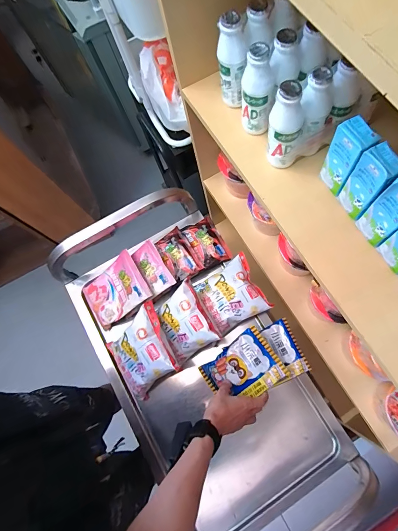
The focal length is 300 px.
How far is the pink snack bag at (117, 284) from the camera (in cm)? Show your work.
Edge pixels: (90, 308), (140, 271)
Actual span ≈ 15.2 cm
Apparent span = sqrt((140 - 90)^2 + (308 - 271)^2) = 62 px
Distance = focal length * actual span / apparent span = 300 * 15.2 / 62 = 73.5 cm
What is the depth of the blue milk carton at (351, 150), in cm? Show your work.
Edge pixels: (367, 123), (322, 181)
Actual span ≈ 11.0 cm
Apparent span = sqrt((367 - 322)^2 + (181 - 123)^2) = 73 px
Distance = focal length * actual span / apparent span = 300 * 11.0 / 73 = 45.2 cm
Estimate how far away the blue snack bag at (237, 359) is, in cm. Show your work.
Edge pixels: (213, 392), (271, 348)
Actual span ≈ 16.4 cm
Apparent span = sqrt((271 - 213)^2 + (392 - 348)^2) = 73 px
Distance = focal length * actual span / apparent span = 300 * 16.4 / 73 = 67.4 cm
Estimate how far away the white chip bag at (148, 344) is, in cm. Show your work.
Edge pixels: (143, 303), (176, 371)
Actual span ≈ 16.4 cm
Apparent span = sqrt((176 - 143)^2 + (371 - 303)^2) = 76 px
Distance = focal length * actual span / apparent span = 300 * 16.4 / 76 = 64.7 cm
